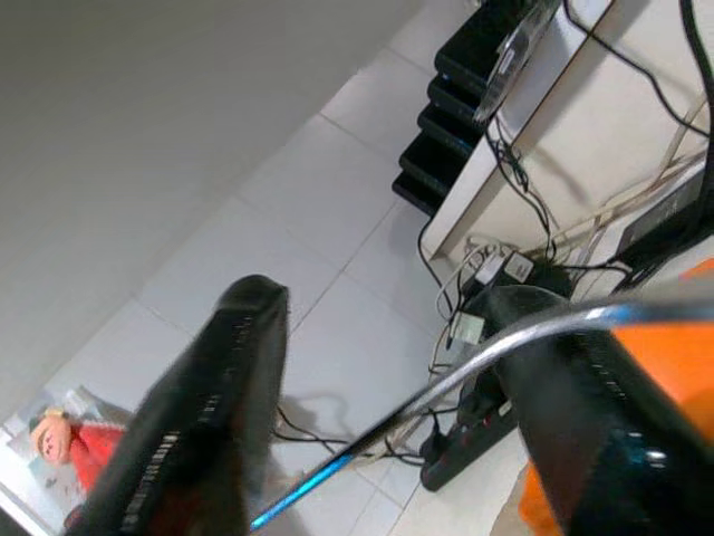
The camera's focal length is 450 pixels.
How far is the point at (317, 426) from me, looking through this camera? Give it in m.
Approximately 0.792 meters.
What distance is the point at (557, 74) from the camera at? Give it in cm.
Approximately 45.8 centimeters.
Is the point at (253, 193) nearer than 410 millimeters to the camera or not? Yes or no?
No.
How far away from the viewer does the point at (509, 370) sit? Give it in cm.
Approximately 9.1 centimeters.
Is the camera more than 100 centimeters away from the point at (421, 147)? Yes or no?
No.
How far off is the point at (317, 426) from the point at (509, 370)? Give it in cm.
Approximately 76.0 centimeters.
